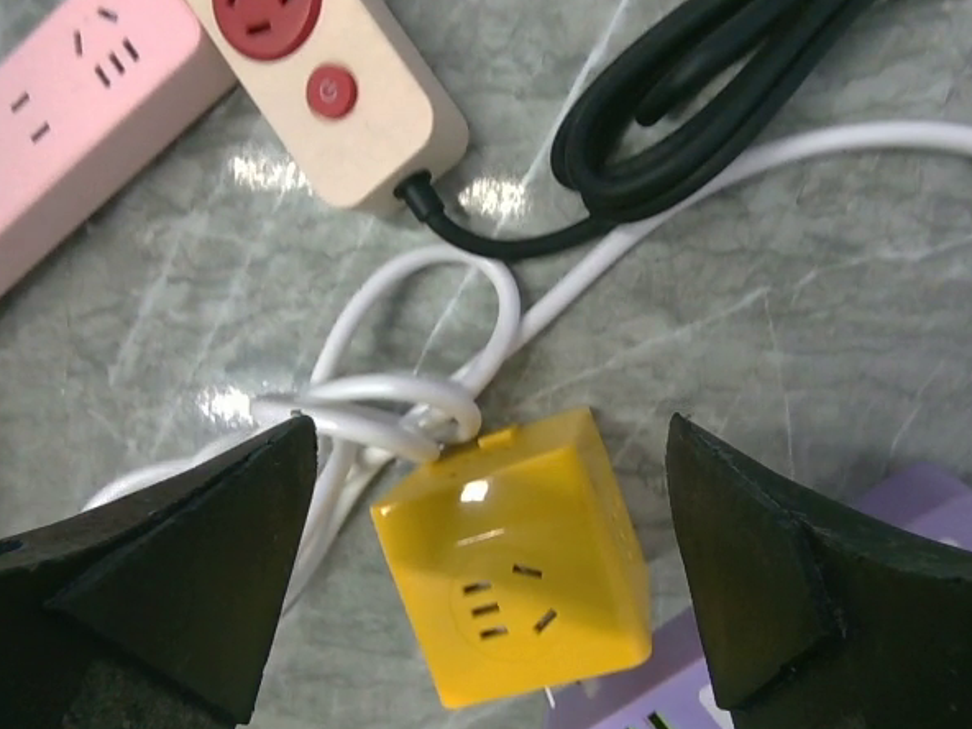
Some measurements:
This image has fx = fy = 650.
Prompt: What's the spacing between the jaw tips and the pink power strip? Use metres. No need to be exact. Just the number.
Response: 0.17

Prompt: Tell the distance of the fingers tips to the yellow plug. Use metres. No need to be exact. Just the number.
Response: 0.03

